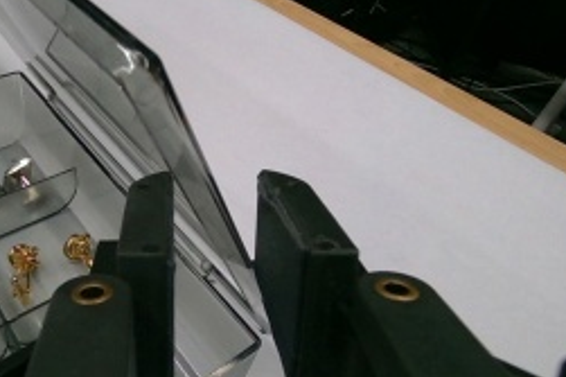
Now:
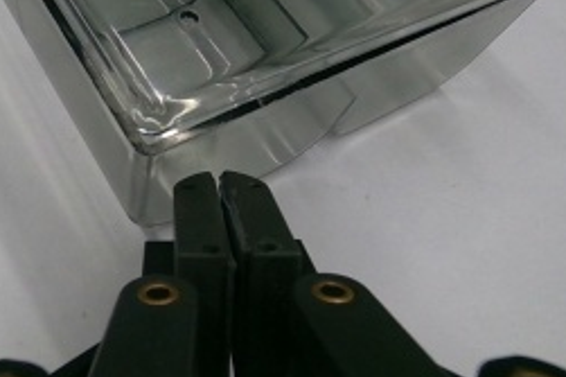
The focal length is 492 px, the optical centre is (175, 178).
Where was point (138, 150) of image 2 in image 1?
out of view
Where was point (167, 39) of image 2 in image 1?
out of view
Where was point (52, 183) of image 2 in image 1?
out of view
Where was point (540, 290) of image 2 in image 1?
out of view
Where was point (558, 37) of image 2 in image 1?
hidden
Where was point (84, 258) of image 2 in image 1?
out of view
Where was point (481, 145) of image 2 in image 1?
out of view
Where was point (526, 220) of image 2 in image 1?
out of view
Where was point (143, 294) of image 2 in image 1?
on the gripper
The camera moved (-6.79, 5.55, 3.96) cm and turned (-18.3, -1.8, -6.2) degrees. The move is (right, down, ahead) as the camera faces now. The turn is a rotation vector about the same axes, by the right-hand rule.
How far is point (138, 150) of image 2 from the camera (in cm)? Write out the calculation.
Match in image 1: out of view, so can't triangulate
Estimated depth ≈ 8.2 cm
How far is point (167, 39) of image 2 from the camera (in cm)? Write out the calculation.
Match in image 1: out of view, so can't triangulate
Estimated depth ≈ 15.2 cm
